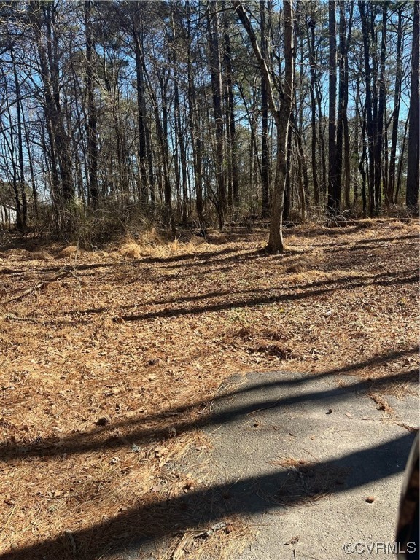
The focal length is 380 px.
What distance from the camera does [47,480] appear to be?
2.53 meters

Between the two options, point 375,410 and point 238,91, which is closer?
point 375,410

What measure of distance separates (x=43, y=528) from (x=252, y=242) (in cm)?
1138

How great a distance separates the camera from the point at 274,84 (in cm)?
1392

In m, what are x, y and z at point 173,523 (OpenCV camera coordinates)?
(-0.21, 1.36, 2.11)

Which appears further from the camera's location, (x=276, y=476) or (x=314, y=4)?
(x=314, y=4)

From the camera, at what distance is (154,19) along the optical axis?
50.6 ft

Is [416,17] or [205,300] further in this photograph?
[416,17]

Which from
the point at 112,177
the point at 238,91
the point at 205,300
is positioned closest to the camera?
the point at 205,300

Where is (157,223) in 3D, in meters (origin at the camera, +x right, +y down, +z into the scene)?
(-2.06, -2.21, 14.71)

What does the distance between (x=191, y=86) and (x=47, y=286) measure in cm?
1099

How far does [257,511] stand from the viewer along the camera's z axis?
2.15 m

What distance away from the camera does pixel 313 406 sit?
10.4 ft

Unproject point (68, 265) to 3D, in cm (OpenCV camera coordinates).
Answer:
(-388, -39, 1030)

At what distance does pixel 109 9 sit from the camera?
15.8 m

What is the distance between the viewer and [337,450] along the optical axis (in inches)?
102

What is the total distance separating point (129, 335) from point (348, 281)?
435 cm

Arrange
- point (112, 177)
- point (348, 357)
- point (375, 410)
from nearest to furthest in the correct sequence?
point (375, 410)
point (348, 357)
point (112, 177)

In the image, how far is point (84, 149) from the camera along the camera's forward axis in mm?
14789

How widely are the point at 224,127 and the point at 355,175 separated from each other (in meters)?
15.7

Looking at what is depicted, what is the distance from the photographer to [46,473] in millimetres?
2590

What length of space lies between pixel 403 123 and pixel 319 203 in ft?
59.1

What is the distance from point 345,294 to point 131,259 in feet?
21.1
